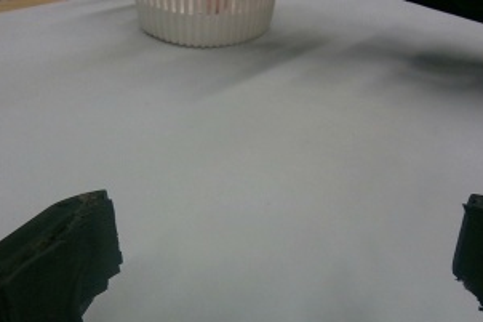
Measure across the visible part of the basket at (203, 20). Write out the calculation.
Physical size ≈ 13.1 cm
Edges: (139, 24), (269, 24)
Size in the image = 269 - 139 = 130 px
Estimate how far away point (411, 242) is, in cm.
19.0
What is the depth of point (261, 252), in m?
0.175
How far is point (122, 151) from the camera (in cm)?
21.7
